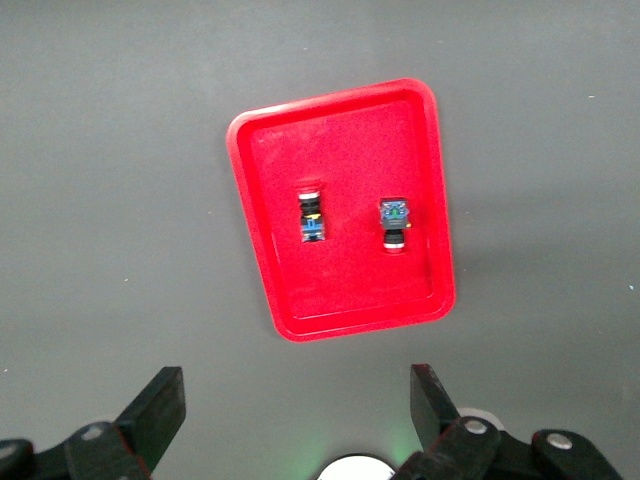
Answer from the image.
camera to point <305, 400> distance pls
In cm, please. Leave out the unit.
64
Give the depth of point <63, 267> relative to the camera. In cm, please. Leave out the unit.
58
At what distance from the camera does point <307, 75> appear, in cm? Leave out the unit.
49
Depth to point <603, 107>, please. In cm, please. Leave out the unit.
50
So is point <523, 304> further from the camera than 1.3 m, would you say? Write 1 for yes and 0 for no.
0
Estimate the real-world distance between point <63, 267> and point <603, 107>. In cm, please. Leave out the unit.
79
